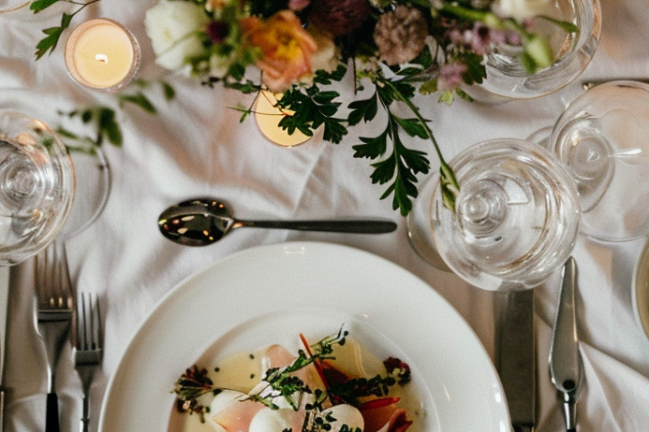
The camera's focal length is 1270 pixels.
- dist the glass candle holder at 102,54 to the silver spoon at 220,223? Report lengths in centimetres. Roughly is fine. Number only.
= 14
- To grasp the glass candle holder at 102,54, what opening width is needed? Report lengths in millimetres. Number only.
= 52
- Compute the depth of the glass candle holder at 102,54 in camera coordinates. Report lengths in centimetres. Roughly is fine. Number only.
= 86
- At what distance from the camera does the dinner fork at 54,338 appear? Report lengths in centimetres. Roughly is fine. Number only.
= 85
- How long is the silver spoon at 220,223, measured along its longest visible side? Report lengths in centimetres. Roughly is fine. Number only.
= 16
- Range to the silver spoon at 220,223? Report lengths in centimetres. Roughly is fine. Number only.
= 86
